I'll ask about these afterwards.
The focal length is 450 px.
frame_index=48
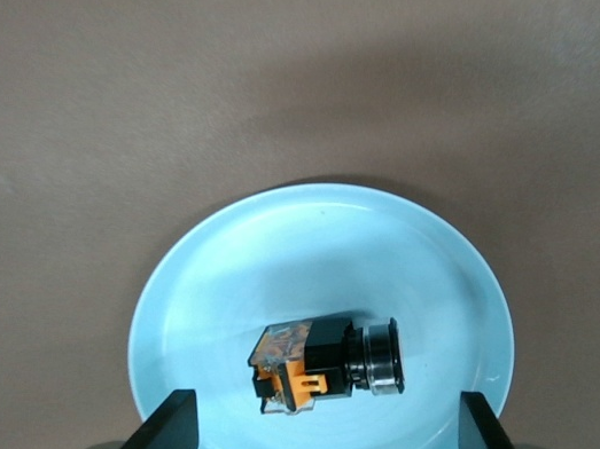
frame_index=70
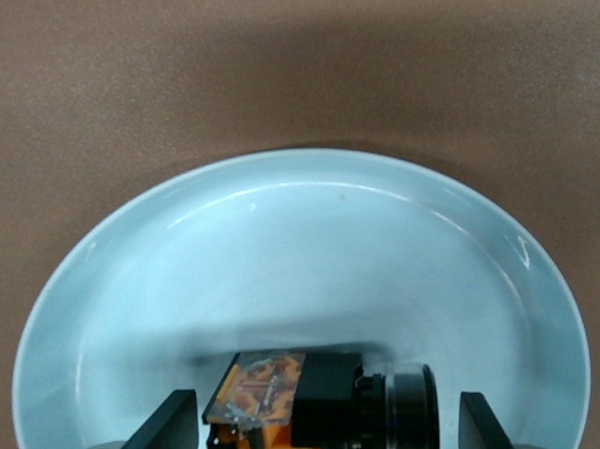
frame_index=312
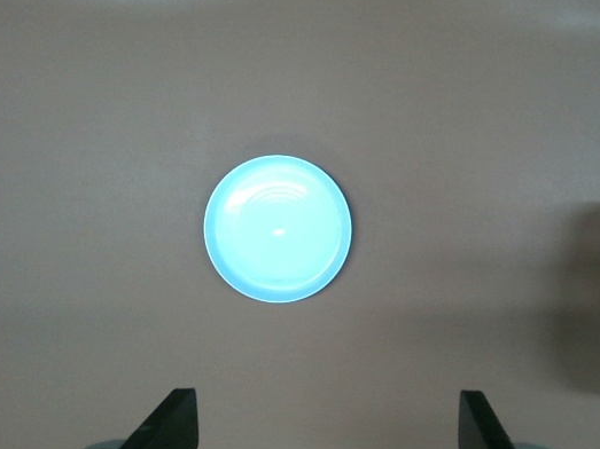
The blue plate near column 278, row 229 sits 0.424 meters from the gripper's fingertips.
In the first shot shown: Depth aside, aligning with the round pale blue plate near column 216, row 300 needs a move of 0.058 meters left and 0.032 meters up.
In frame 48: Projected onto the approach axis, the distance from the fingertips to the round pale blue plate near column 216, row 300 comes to 0.055 meters.
